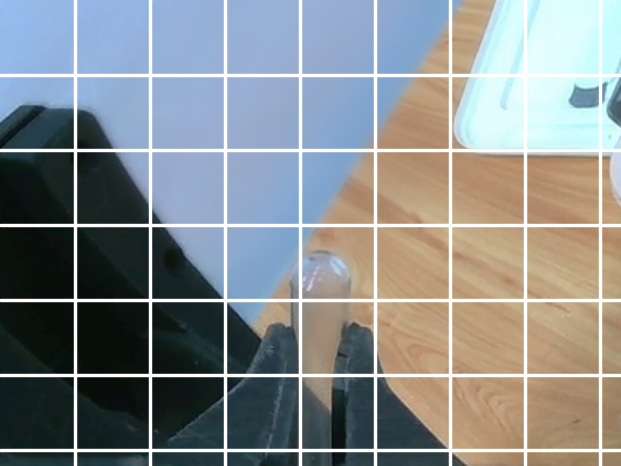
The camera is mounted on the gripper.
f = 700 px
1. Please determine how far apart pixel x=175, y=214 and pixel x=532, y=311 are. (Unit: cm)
34.0 cm.
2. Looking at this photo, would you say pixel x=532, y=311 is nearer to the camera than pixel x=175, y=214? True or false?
True.
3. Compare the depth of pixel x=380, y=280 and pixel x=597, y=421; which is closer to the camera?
Pixel x=597, y=421.
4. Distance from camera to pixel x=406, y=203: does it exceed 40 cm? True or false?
True.
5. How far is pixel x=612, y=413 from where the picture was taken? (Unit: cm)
43.0 cm.
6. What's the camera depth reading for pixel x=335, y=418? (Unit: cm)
9.6 cm.
